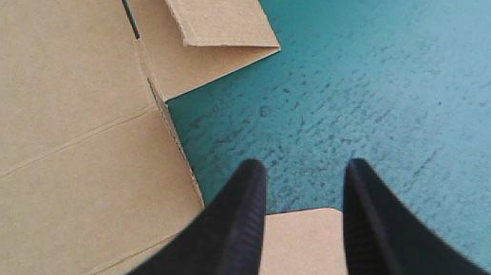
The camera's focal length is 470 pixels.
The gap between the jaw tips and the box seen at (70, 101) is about 31.6 cm.
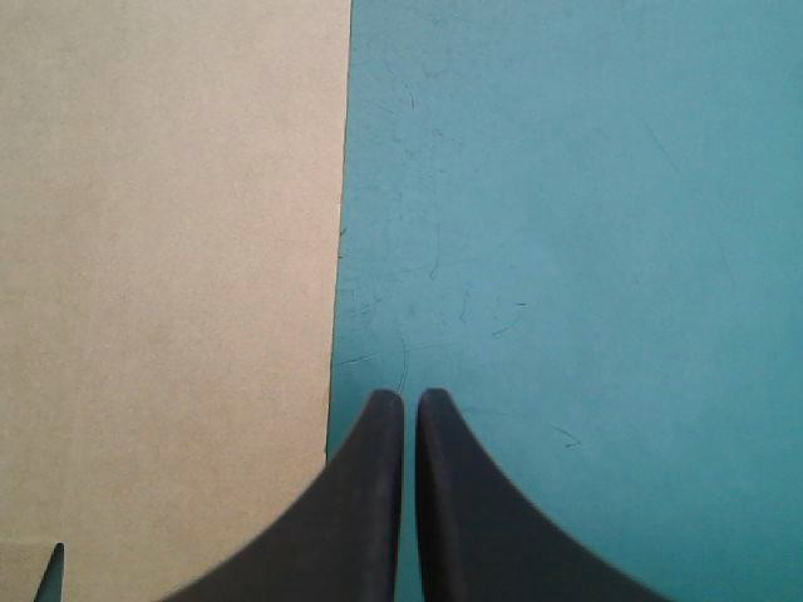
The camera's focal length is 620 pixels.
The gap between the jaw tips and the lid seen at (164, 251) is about 18.5 cm.
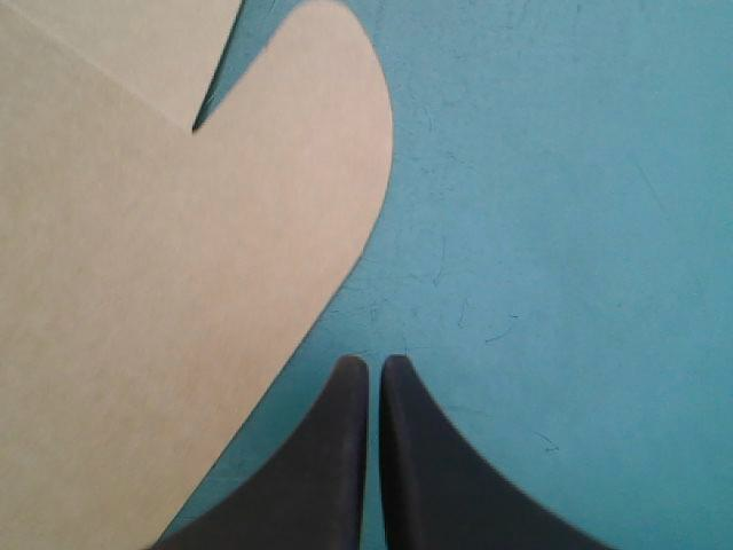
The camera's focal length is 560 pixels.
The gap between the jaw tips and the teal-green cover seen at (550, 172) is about 21.5 cm.
